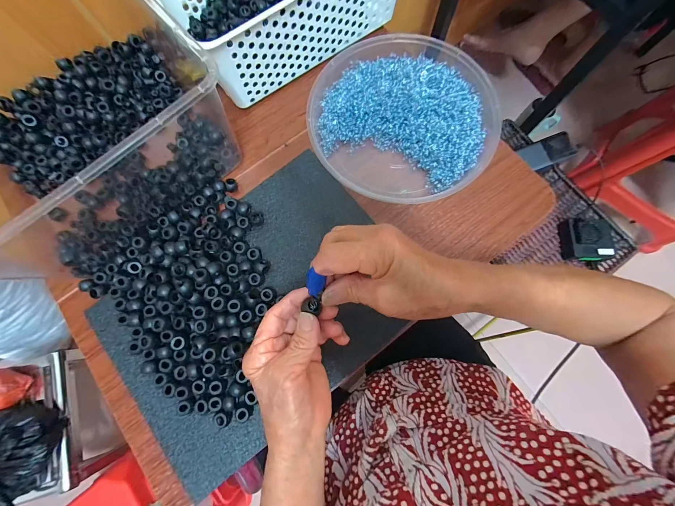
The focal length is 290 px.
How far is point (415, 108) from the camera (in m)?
0.344
